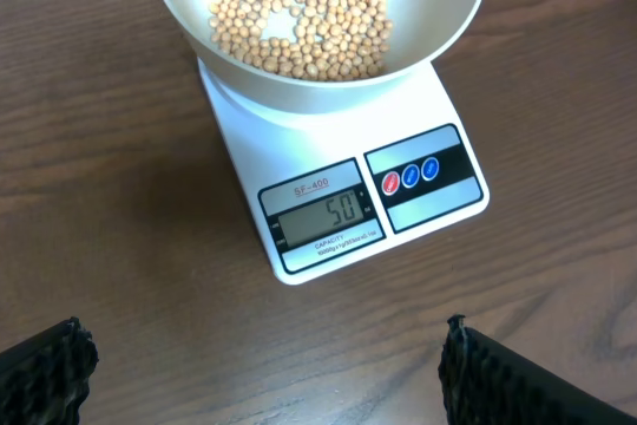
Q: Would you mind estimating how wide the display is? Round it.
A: Roughly 2cm.
